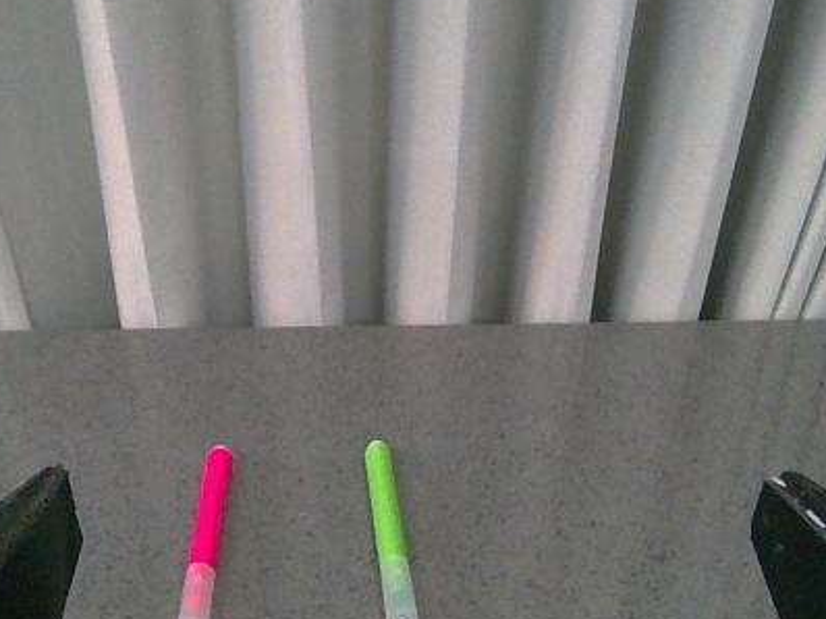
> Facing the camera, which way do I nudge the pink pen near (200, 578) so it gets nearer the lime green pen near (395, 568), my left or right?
left
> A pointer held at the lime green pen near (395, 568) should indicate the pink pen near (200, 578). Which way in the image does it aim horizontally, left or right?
left
